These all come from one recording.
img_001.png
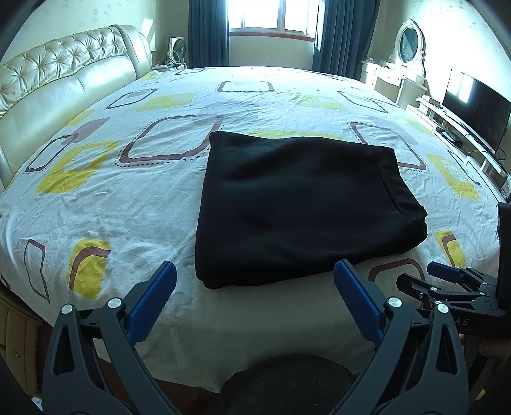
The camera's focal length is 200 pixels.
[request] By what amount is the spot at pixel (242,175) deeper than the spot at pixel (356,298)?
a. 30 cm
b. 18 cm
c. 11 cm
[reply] b. 18 cm
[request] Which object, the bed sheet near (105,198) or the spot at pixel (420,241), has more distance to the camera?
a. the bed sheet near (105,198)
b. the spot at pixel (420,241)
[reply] a. the bed sheet near (105,198)
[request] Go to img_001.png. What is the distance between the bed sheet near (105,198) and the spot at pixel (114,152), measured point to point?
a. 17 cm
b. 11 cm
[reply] a. 17 cm
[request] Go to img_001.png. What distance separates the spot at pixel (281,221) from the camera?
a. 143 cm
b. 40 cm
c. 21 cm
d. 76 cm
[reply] c. 21 cm
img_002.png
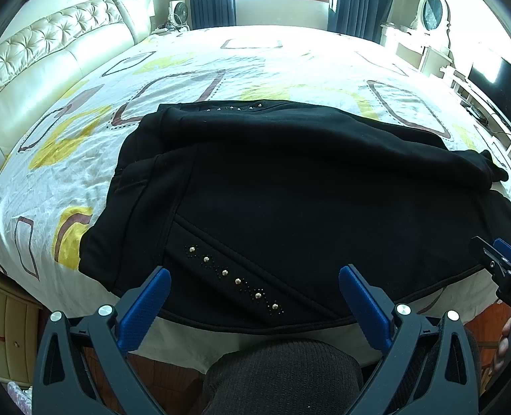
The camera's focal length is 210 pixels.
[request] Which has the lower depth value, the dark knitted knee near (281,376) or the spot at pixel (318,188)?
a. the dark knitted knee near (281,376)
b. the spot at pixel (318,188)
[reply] a. the dark knitted knee near (281,376)
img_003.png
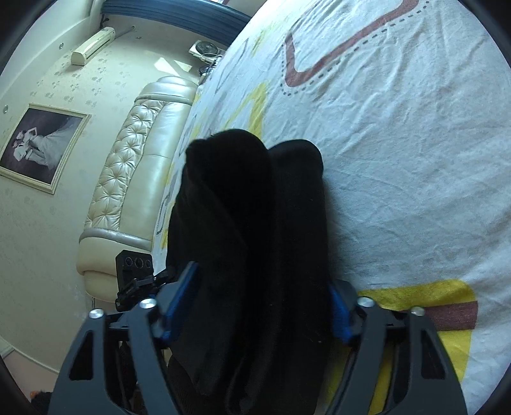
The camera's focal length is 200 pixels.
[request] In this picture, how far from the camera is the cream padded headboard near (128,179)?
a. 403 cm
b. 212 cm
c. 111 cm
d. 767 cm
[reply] c. 111 cm
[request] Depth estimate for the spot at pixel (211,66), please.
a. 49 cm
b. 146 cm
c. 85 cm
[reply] b. 146 cm
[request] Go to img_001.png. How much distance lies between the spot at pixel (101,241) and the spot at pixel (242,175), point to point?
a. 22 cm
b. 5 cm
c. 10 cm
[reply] a. 22 cm
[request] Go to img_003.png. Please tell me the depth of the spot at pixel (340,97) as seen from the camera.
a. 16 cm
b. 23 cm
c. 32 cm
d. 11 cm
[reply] d. 11 cm
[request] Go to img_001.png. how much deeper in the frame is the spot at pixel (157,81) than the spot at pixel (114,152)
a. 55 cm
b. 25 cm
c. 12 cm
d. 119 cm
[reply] a. 55 cm
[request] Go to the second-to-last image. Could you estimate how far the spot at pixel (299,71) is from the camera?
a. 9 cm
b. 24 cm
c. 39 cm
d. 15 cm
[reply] c. 39 cm
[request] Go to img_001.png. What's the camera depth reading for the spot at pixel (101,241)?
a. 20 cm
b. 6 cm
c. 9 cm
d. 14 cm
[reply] a. 20 cm
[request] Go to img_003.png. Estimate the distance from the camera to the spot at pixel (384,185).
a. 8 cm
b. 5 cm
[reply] a. 8 cm
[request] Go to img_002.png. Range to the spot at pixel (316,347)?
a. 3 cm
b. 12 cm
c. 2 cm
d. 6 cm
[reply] b. 12 cm
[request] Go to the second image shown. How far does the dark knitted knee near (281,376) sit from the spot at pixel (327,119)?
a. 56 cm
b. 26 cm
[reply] b. 26 cm
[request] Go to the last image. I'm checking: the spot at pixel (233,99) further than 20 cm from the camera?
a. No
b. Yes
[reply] b. Yes
